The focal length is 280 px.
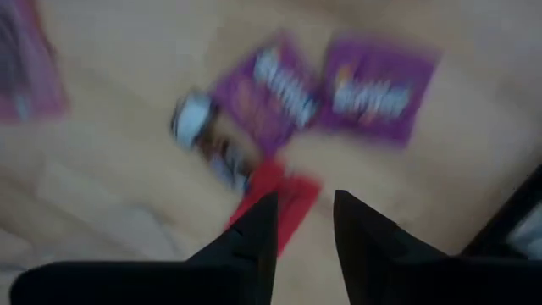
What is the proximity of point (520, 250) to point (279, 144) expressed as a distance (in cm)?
19.1

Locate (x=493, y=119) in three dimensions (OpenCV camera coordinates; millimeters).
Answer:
(164, -26, 204)

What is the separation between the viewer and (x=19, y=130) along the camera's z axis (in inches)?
9.42

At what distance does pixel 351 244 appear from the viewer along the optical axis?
0.080 meters

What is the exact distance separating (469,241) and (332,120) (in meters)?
0.155

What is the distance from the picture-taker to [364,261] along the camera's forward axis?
0.071 metres

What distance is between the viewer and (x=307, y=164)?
0.736ft

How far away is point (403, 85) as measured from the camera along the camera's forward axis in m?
0.200

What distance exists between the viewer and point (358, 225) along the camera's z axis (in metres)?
0.074

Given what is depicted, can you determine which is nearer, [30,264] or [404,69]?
[404,69]

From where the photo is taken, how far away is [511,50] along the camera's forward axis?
193 mm

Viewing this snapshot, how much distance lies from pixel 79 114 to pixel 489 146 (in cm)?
33.1

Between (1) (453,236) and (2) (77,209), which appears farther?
(2) (77,209)

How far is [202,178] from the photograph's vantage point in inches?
9.25

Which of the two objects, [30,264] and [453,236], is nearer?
[453,236]

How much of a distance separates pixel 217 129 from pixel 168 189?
73mm

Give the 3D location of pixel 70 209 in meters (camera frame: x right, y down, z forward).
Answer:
(-0.188, 0.052, 0.254)
